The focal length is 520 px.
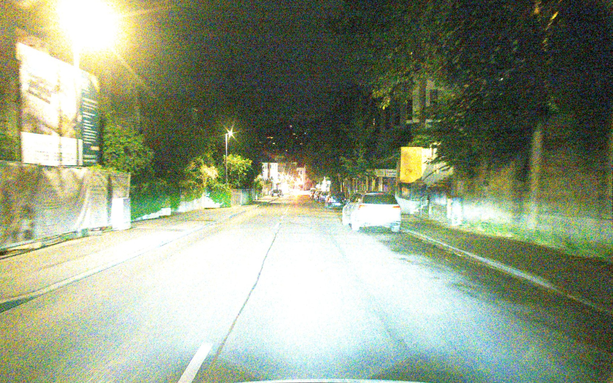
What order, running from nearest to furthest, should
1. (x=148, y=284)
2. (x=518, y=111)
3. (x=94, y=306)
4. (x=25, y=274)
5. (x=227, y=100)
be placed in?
(x=94, y=306), (x=148, y=284), (x=25, y=274), (x=518, y=111), (x=227, y=100)

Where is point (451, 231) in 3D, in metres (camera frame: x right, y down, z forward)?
(4.74, 1.40, 17.42)

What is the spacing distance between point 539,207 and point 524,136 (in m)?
2.12

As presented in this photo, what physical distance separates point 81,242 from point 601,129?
13.0m

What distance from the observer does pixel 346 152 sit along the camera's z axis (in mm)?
49792

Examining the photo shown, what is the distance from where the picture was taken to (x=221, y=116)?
49.7m

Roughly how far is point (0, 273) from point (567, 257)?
36.1 feet

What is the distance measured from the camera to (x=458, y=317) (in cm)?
635

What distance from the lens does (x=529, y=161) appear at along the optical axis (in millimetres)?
14233

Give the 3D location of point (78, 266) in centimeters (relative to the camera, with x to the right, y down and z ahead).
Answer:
(-463, 148, 1025)

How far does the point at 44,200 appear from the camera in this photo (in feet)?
41.5

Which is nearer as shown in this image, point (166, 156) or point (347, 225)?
point (347, 225)

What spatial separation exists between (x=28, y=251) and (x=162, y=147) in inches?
964

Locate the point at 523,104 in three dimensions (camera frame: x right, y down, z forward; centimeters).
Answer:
(561, -210, 1363)

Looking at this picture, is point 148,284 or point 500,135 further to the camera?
point 500,135

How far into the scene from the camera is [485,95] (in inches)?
598

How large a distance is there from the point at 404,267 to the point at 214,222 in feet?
47.9

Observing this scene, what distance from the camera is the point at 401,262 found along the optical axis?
10925mm

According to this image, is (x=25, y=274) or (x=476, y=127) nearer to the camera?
(x=25, y=274)

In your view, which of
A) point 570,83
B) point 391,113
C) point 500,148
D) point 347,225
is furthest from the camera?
point 391,113

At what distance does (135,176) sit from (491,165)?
14.8 metres

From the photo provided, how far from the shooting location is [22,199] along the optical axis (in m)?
11.4

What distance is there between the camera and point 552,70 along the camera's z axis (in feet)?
40.1
